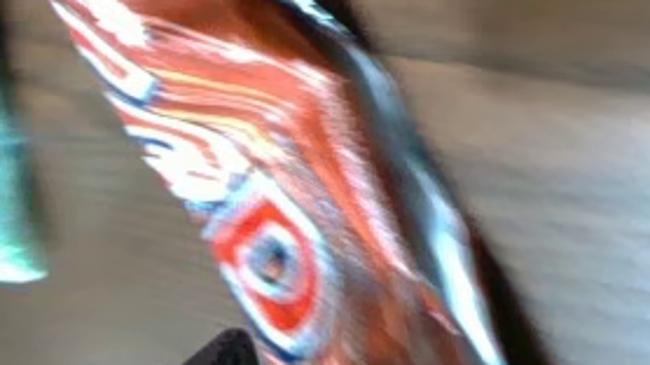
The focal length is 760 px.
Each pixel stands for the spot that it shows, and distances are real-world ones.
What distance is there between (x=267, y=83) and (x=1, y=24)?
122mm

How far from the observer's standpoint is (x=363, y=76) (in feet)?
0.414

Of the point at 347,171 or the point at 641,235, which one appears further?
the point at 347,171

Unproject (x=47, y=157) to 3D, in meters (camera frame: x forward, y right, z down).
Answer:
(0.242, -0.079, -0.008)

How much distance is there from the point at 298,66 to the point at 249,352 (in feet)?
0.160

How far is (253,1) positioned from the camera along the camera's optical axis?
12.4 cm

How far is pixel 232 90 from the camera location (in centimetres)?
13.2

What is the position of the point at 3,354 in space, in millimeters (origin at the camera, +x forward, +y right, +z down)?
(384, -141, 75)

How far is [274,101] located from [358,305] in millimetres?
38

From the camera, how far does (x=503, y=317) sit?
5.40 inches

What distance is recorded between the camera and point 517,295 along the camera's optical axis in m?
0.131

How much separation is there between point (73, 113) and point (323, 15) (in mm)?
111

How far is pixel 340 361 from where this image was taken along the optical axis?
0.447ft

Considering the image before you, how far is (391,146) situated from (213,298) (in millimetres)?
99

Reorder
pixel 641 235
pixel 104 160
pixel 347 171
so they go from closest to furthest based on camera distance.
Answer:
pixel 641 235 → pixel 347 171 → pixel 104 160

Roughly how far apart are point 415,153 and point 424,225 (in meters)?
0.012

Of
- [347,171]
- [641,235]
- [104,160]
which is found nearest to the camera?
[641,235]

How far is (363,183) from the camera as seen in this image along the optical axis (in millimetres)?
129

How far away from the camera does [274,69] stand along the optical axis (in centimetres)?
12.6

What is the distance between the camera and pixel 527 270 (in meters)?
0.127

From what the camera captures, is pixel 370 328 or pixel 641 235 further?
pixel 370 328

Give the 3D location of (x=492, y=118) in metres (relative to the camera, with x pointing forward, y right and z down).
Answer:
(0.116, 0.026, -0.010)
